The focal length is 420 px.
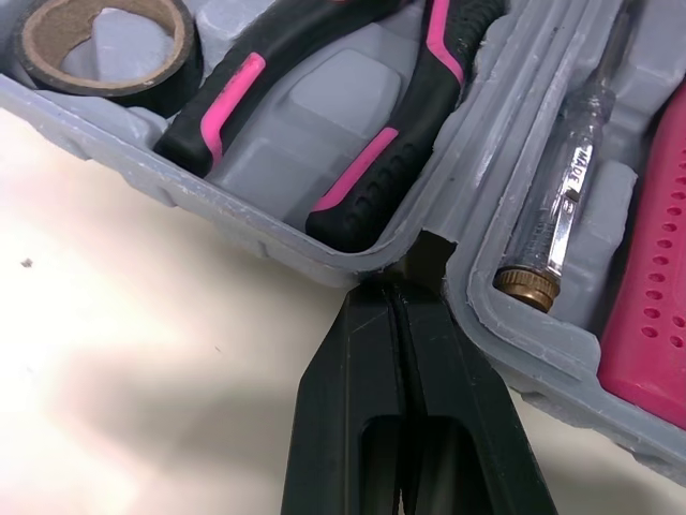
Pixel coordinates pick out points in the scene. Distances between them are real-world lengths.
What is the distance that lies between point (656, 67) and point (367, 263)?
0.350 ft

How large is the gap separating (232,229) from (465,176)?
0.053 meters

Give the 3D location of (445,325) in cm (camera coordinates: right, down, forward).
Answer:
(1.8, 1.3, 7.5)

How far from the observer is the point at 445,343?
70mm

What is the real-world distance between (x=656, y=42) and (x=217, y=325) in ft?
0.474

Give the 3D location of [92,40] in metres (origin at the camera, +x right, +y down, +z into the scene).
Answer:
(-0.065, -0.056, 0.108)

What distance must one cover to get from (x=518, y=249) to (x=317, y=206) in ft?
0.144

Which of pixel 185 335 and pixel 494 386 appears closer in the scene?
pixel 494 386

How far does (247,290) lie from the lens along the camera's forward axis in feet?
0.308

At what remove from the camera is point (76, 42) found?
108 millimetres

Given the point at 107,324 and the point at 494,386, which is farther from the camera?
the point at 107,324

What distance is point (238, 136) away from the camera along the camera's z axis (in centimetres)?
10.5

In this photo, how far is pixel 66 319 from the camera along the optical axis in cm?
9.1

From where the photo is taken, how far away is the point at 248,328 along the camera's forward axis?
91 mm

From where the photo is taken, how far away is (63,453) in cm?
8.1

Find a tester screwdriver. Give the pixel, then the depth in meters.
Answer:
(563, 204), 0.096 meters

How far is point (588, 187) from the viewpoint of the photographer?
0.103 m
